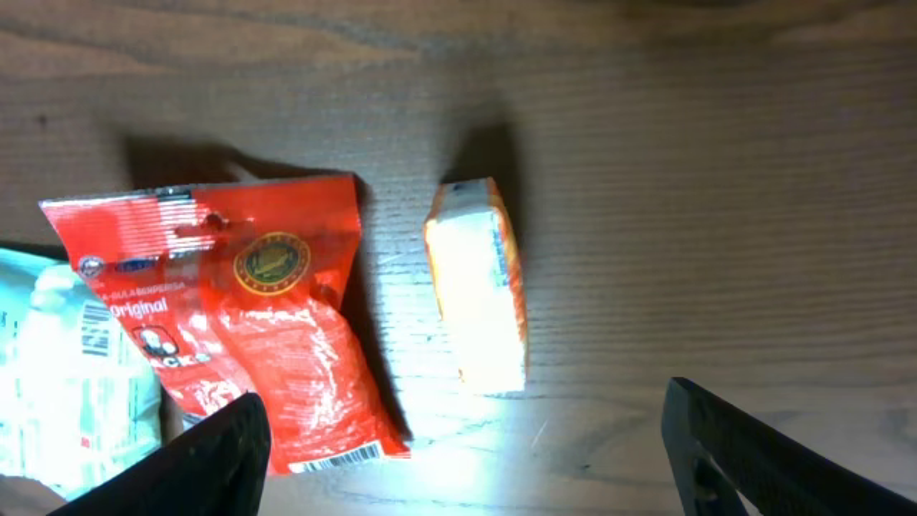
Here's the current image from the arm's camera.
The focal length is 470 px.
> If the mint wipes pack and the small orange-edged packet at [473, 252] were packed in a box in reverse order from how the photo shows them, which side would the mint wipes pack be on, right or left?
Right.
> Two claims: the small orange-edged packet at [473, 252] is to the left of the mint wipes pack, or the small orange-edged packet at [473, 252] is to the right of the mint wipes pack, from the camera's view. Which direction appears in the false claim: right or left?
Left.
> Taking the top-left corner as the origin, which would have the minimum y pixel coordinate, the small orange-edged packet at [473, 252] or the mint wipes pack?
The small orange-edged packet.
